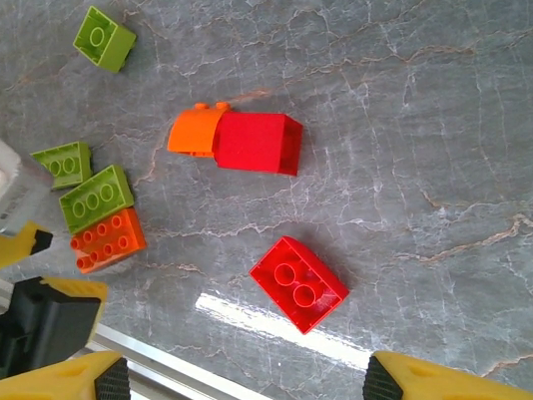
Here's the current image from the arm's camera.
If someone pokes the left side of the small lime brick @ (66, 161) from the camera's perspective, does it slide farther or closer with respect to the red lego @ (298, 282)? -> Closer.
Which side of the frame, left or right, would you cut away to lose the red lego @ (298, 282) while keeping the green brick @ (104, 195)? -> Right.
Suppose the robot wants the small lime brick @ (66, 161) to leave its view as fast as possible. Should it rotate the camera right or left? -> Right.
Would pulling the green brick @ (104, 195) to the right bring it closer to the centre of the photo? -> Yes.
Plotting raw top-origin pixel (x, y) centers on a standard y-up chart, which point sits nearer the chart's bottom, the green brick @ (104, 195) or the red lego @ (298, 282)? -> The green brick.
